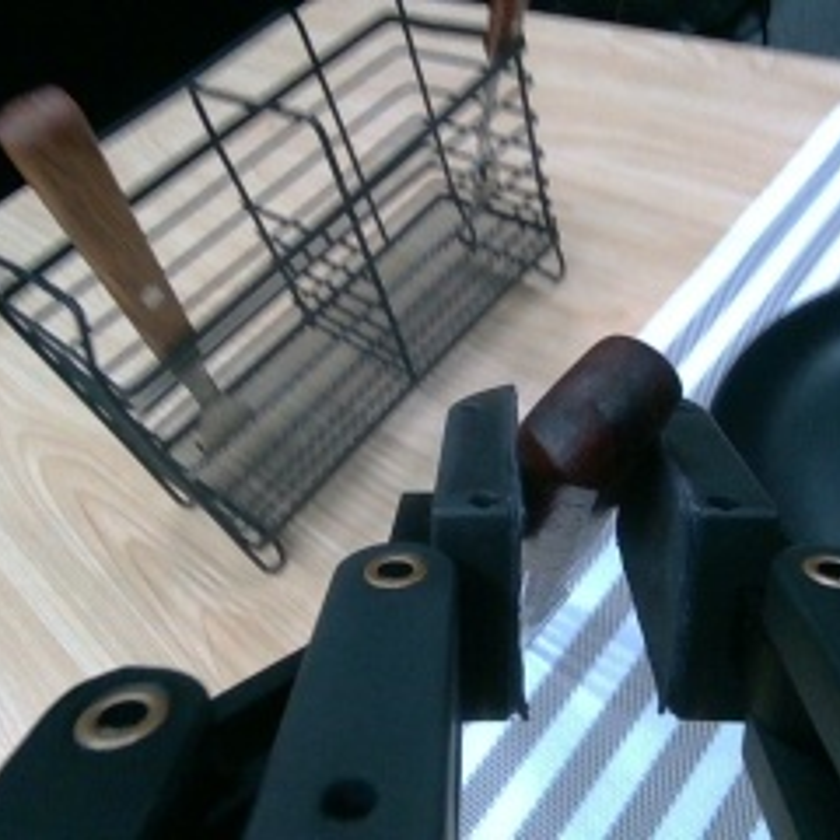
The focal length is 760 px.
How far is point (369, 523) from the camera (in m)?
0.32
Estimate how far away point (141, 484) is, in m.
0.36
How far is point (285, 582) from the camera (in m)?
0.31
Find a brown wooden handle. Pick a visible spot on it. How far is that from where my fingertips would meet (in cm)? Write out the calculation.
Where the fingertips would meet: at (555, 463), depth ~ 11.2 cm
Brown wooden handle: at (40, 127), depth ~ 15.3 cm
Forward = object depth - fingertip depth = 15.3 - 11.2 = 4.1 cm
Right of the fingertips ~ -10.1 cm
Down from the fingertips ~ -6.6 cm
Straight-line distance = sqrt(forward**2 + right**2 + down**2) = sqrt(4.1**2 + (-10.1)**2 + (-6.6)**2) = 12.7 cm
